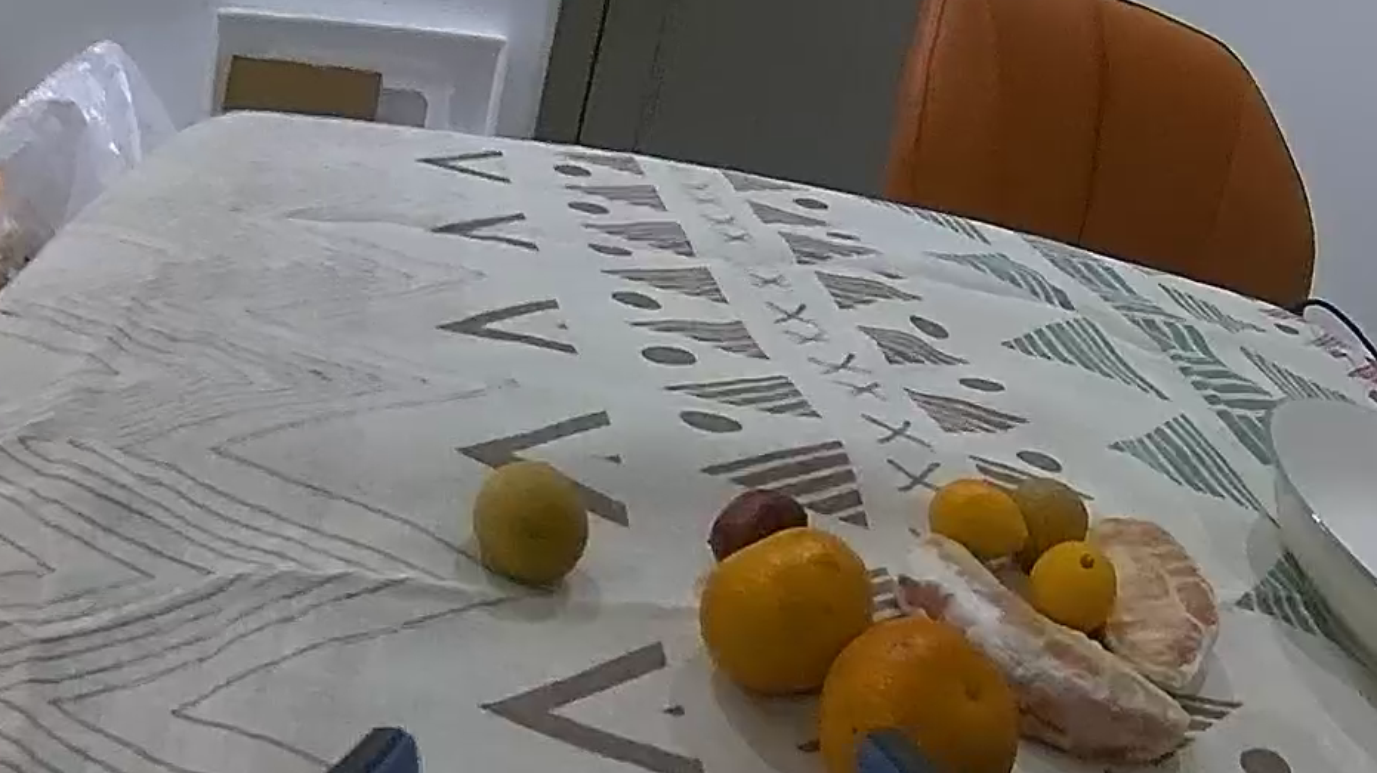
Suppose the orange near [911, 679] slid a tiny bit left within the picture. Would its on-screen distance from the green-yellow fruit near [524, 512] grow?
=> No.
If this photo were rotated 90 degrees counterclockwise, would the orange near [911, 679] end up below or above the green-yellow fruit near [524, 512]?
=> Above.
